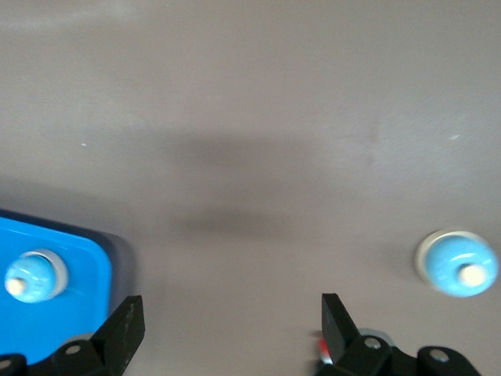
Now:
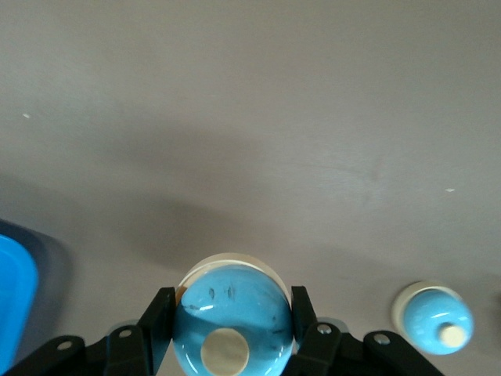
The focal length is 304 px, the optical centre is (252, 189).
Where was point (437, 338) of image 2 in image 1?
[456, 279]
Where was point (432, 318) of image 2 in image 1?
[451, 261]
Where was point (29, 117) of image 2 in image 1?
[85, 145]
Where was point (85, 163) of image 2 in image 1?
[130, 172]
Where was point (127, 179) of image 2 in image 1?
[163, 180]
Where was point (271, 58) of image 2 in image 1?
[260, 53]
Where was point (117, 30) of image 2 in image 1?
[135, 62]
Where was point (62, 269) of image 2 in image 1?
[128, 259]
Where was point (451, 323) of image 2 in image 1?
[469, 264]
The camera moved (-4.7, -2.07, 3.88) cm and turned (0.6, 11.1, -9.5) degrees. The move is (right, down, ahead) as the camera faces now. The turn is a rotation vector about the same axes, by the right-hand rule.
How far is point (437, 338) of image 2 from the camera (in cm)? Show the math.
Match in image 1: (456, 279)
Lens distortion: small
With the camera's turn undone = (456, 279) rotated by (-0.6, -11.1, 9.5) degrees = (365, 299)
Disparity in x = 365 − 437 = -72 px
Pixels from centre = 365 − 252 = 113 px
Depth = (focal length × move right − pixels from centre × move ahead) / disparity = (304 × (-4.7) − 113 × 3.88) / (-72) = (-1428.8 − 438.44) / (-72) = -1867.24 / (-72) = 25.9 cm
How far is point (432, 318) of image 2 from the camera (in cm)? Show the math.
Match in image 1: (451, 261)
Lens distortion: small
With the camera's turn undone = (451, 261) rotated by (-0.6, -11.1, 9.5) degrees = (363, 282)
Disparity in x = 363 − 432 = -69 px
Pixels from centre = 363 − 252 = 111 px
Depth = (focal length × move right − pixels from centre × move ahead) / disparity = (304 × (-4.7) − 111 × 3.88) / (-69) = (-1428.8 − 430.68) / (-69) = -1859.48 / (-69) = 26.9 cm
